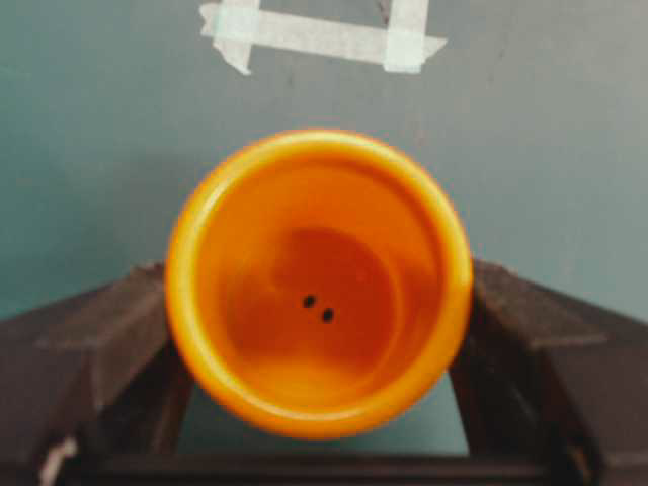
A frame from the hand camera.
Judging by depth only, is pixel column 421, row 129 nearer to the viewer than the cup located at column 319, row 285?
(a) Yes
(b) No
-> b
Which is the more faraway one, pixel column 317, row 421 or pixel column 56, row 266?
(a) pixel column 56, row 266
(b) pixel column 317, row 421
-> a
Measure the cup located at column 319, row 285 to pixel column 421, row 129, straight line.
(a) 0.148 m
(b) 0.048 m
(c) 0.102 m
(d) 0.070 m
-> d
Is it pixel column 129, row 255 or pixel column 429, row 206 that's closer to the camera?
(a) pixel column 129, row 255
(b) pixel column 429, row 206
-> b
Distance of pixel column 603, row 207 from camera < 0.1 m?
(a) No
(b) Yes
-> a
